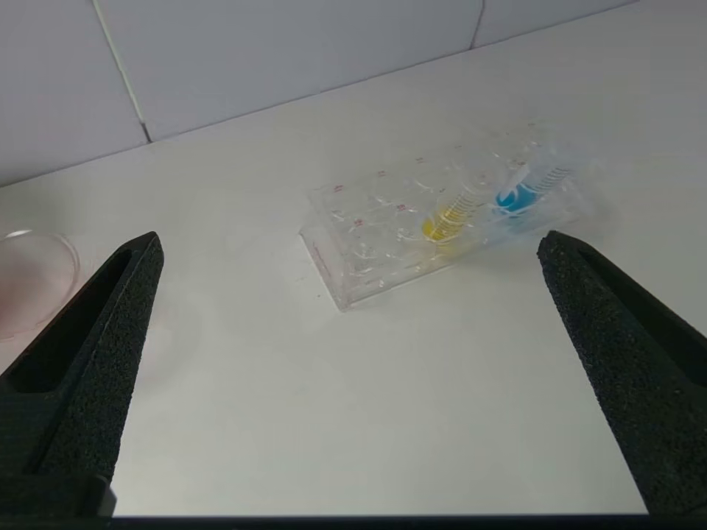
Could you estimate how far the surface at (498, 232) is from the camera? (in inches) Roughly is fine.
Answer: The depth is 18 inches.
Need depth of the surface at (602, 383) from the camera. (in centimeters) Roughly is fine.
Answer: About 10 centimeters.
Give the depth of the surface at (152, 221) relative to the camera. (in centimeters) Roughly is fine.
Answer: Roughly 44 centimeters from the viewpoint.
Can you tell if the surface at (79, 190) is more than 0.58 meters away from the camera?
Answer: no
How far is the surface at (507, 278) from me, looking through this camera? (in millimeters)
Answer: The surface at (507, 278) sits about 422 millimeters away.
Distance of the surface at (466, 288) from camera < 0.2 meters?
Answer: no
